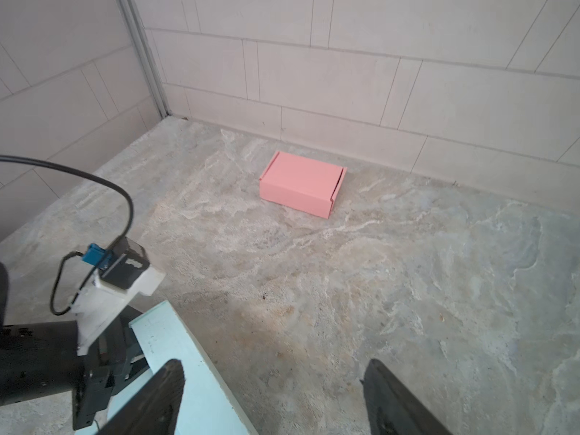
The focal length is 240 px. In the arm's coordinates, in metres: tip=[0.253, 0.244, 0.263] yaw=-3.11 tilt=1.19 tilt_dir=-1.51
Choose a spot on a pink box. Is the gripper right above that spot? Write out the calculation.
Pink box: pixel (299, 182)
Spot straight below the gripper: (280, 433)
Error right in the image ≈ 0.053 m
Error up in the image ≈ 0.366 m
Image right, in the arm's axes = (cos(yaw), sin(yaw)) = (cos(-3.11), sin(-3.11)) = (-1.000, -0.032)
Image up, in the arm's axes = (-sin(yaw), cos(yaw)) = (0.032, -1.000)
Move = error right · image right + error up · image up = 0.053 · (-1.000, -0.032) + 0.366 · (0.032, -1.000) = (-0.041, -0.368) m
Goal = tip + move = (0.253, 0.244) + (-0.041, -0.368) = (0.212, -0.124) m
Distance to move = √((-0.041)² + (-0.368)²) = 0.370 m
Lined up (within 0.02 m)? 0.370 ≥ 0.02, so no
